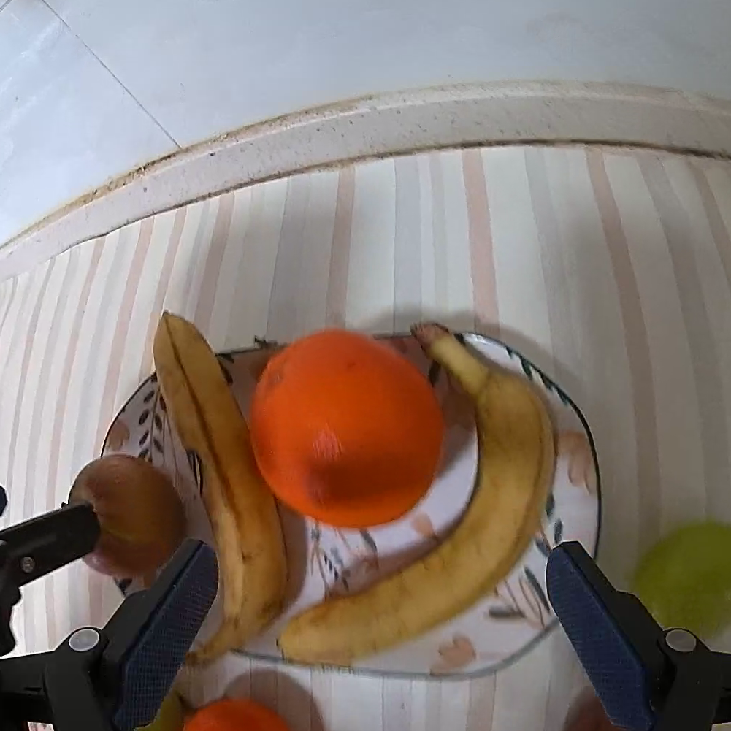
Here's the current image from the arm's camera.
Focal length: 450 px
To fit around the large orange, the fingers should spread 0.074 metres.
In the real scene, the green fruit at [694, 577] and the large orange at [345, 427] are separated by 0.153 metres, point to point.
